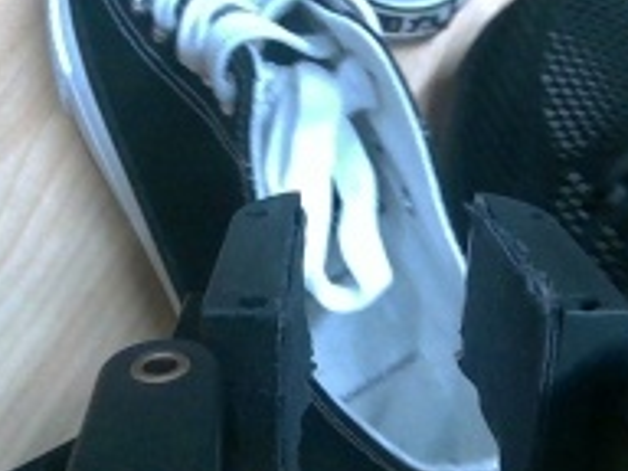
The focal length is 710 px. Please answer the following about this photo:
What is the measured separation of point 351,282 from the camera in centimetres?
17.7

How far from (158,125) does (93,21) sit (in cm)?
4.8

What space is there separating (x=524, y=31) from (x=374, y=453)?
5.33 inches

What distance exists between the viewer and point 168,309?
0.215 m

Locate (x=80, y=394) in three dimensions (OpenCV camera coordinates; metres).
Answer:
(-0.066, 0.045, 0.202)

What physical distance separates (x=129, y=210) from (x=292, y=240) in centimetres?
11.9

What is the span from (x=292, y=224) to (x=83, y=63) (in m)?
0.141

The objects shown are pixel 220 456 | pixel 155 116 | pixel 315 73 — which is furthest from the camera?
pixel 155 116

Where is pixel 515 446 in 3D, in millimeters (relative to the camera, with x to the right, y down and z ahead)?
(24, 25, 85)

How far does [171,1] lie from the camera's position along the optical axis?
19.6 cm

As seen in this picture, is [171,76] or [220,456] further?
[171,76]

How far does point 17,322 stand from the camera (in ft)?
0.686

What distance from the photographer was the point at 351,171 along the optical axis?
0.604ft

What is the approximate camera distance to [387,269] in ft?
0.585

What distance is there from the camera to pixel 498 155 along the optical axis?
0.199 meters

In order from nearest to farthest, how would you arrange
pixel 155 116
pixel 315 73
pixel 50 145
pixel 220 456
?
pixel 220 456 → pixel 315 73 → pixel 155 116 → pixel 50 145

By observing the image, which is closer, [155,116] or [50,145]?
[155,116]

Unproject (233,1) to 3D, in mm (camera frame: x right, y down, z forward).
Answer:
(-20, -59, 179)

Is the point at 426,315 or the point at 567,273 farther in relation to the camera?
the point at 426,315

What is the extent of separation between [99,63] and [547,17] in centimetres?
13.5

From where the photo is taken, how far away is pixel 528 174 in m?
0.189

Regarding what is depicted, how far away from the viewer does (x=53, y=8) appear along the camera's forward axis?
0.737ft

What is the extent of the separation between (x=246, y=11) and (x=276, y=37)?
0.013m
